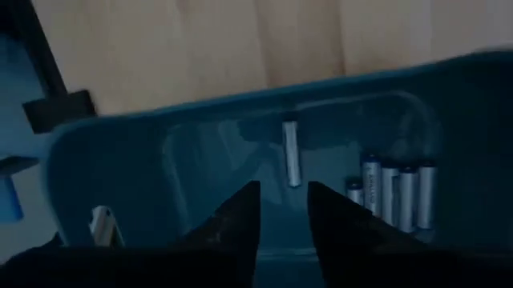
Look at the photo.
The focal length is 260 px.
**Question:** If someone blew on the pale silvery battery at <428, 168> from the side facing away from the middle of the photo, which way would it drift in the image, left or right?
**Answer:** left

**Question:** If someone wants the gripper to touch the pale silvery battery at <428, 168>, which way, left or right, should they move it in the camera's view?
**Answer:** right

